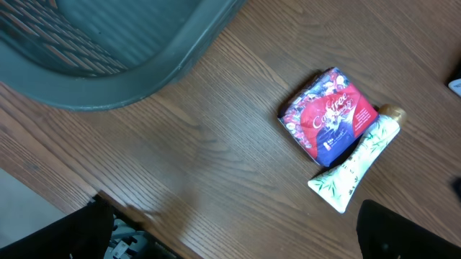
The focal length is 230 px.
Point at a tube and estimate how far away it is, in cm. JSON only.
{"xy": [335, 184], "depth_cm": 40.1}
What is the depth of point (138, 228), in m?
0.392
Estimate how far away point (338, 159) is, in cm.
42.1
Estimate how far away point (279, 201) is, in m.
0.436
